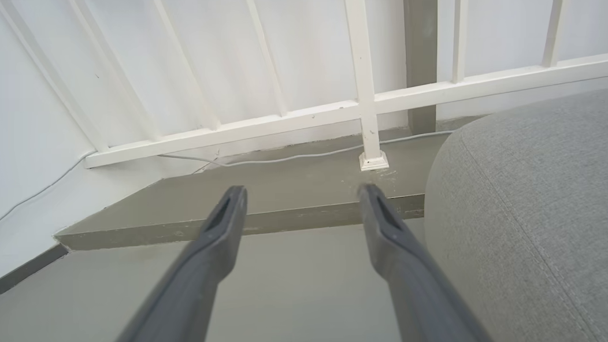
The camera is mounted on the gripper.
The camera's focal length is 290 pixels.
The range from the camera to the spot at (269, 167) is 35.3 inches.
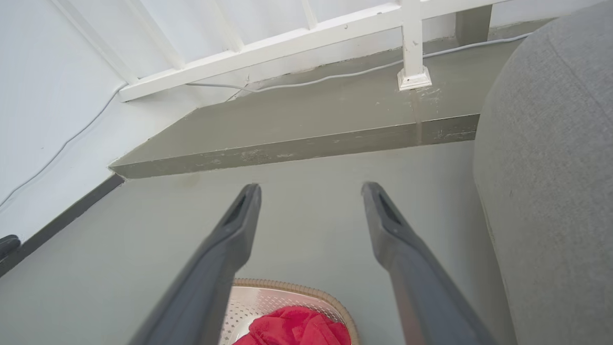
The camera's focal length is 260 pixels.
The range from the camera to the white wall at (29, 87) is 25.7 inches.
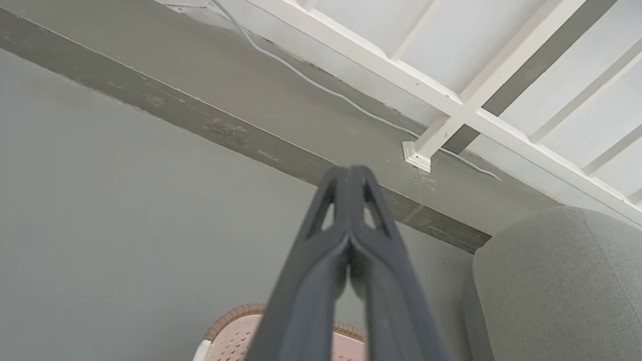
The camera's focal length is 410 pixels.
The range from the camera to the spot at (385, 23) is 38.2 inches.
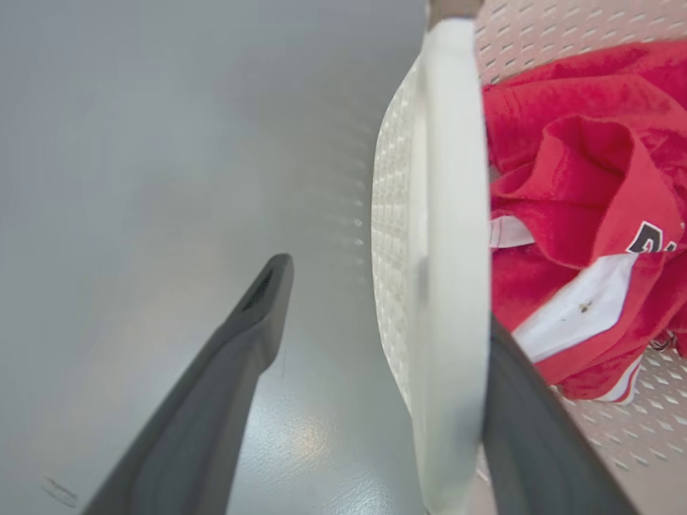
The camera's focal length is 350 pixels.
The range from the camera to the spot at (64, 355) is 8.1 inches.
